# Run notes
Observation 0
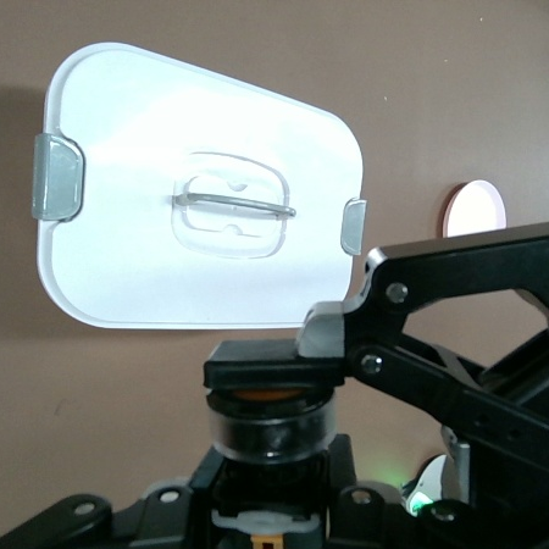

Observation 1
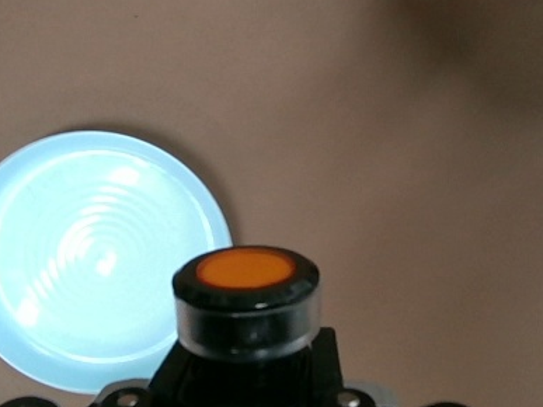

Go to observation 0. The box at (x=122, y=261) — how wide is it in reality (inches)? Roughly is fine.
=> 13 in
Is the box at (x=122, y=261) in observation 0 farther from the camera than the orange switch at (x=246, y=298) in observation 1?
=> Yes
